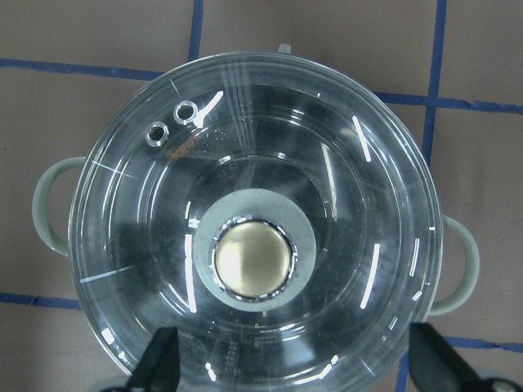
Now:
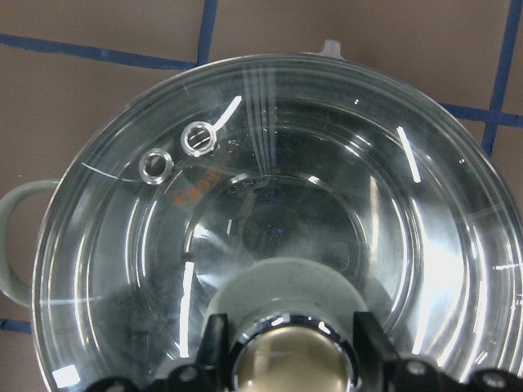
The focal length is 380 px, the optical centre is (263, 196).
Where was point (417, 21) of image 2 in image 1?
[362, 29]
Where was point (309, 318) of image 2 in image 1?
[262, 218]
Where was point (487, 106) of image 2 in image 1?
[426, 93]
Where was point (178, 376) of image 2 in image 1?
on the gripper
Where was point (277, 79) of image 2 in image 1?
[242, 72]
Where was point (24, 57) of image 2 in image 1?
[49, 78]
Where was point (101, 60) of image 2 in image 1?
[111, 76]
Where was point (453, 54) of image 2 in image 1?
[394, 53]
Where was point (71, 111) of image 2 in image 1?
[88, 119]
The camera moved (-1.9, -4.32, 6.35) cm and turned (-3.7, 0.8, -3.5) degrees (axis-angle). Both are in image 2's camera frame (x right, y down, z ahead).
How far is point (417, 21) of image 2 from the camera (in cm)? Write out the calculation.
Match in image 1: (362, 29)
Lens distortion: small
Without the rotation = (362, 29) rotated by (3.7, -0.8, 3.5) degrees = (370, 6)
Parallax in x = 370 - 417 = -47 px
Pixels from centre = 370 - 263 = 107 px
Depth = (focal length * move right - pixels from centre * move ahead) / parallax = (380 * (-1.9) - 107 * 6.35) / (-47) = (-722 - 679.45) / (-47) = -1401.45 / (-47) = 29.8 cm
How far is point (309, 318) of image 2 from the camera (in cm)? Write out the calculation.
Match in image 1: (262, 218)
Lens distortion: small
Without the rotation = (262, 218) rotated by (3.7, -0.8, 3.5) degrees = (256, 193)
Parallax in y = 193 - 318 = -125 px
Pixels from centre = 193 - 196 = -3 px
Depth = (focal length * move down - pixels from centre * move ahead) / parallax = (380 * (-4.32) - (-3) * 6.35) / (-125) = (-1641.6 - (-19.05)) / (-125) = -1622.55 / (-125) = 13.0 cm
